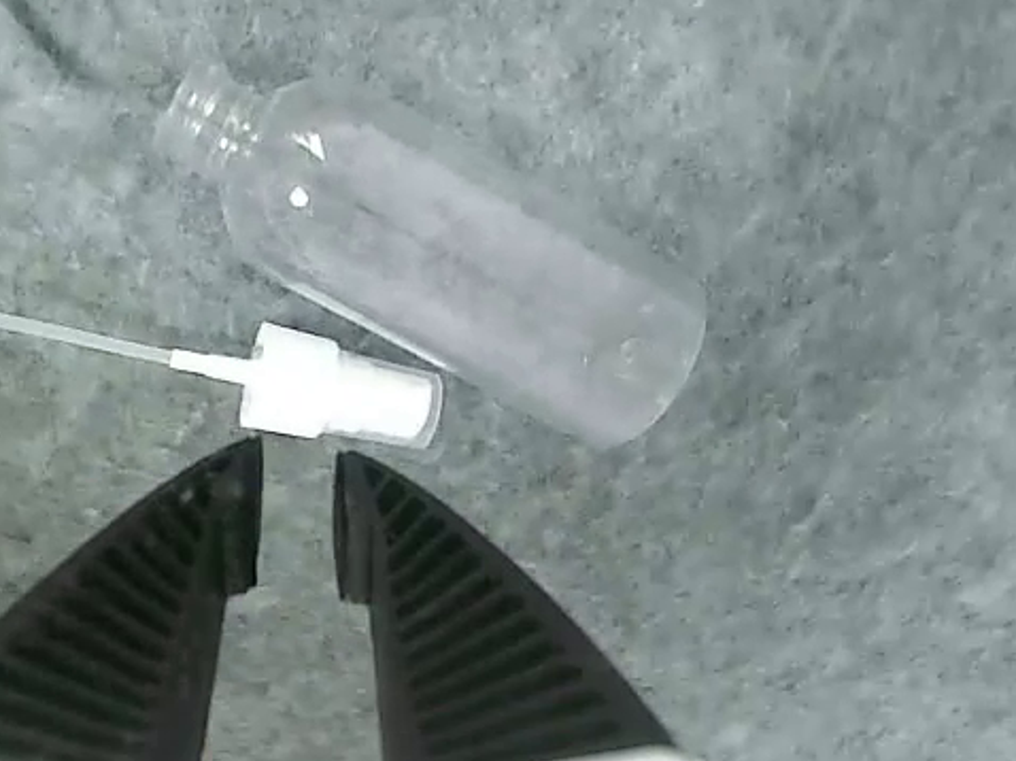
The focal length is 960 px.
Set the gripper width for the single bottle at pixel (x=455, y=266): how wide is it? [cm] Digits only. 4.8
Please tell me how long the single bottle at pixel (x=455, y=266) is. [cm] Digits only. 13.6
